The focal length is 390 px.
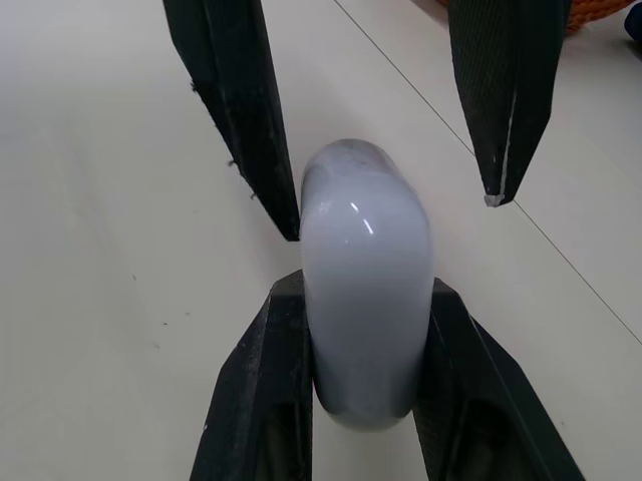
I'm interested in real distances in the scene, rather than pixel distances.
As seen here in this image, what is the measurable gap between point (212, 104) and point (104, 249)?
126mm

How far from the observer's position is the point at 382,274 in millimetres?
59

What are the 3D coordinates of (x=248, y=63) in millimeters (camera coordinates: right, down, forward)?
(-13, -30, 64)

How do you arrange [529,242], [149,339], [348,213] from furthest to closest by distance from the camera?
1. [529,242]
2. [149,339]
3. [348,213]

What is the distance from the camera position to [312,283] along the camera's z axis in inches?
2.49

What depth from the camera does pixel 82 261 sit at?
158mm

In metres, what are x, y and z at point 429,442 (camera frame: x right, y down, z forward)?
(0.018, 0.035, 0.068)

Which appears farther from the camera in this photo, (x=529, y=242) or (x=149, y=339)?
(x=529, y=242)

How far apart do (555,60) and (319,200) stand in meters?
0.047

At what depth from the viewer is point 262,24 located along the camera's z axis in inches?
2.60

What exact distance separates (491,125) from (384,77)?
9.40 inches

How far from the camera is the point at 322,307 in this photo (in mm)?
63

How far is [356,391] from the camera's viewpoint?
0.066m

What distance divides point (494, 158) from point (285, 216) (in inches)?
1.72

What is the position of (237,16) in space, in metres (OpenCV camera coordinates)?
(-0.014, -0.036, 0.062)

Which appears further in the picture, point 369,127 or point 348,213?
point 369,127

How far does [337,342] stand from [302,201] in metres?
0.027

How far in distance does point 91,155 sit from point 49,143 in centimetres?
2.1

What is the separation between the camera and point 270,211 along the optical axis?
76mm

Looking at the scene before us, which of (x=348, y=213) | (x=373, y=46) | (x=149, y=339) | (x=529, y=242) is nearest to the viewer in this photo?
(x=348, y=213)

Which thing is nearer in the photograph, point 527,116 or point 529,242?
point 527,116

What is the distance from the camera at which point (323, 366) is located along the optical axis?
6.7 centimetres

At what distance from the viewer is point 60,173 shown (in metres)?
0.181
